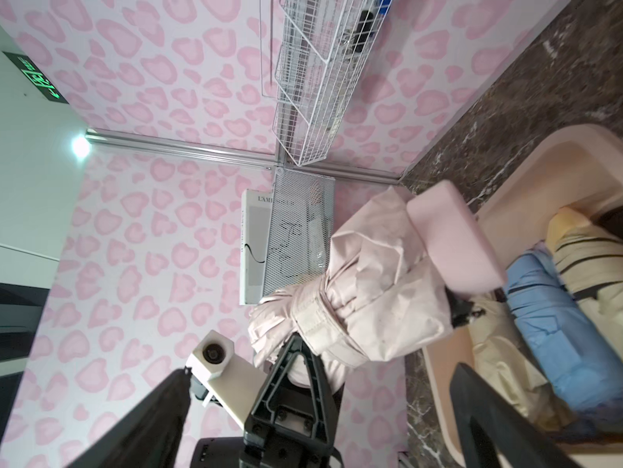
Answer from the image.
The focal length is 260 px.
For the tool tip to get to the pink umbrella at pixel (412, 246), move it 4.0 centimeters to the right, 3.4 centimeters up and 3.6 centimeters forward.
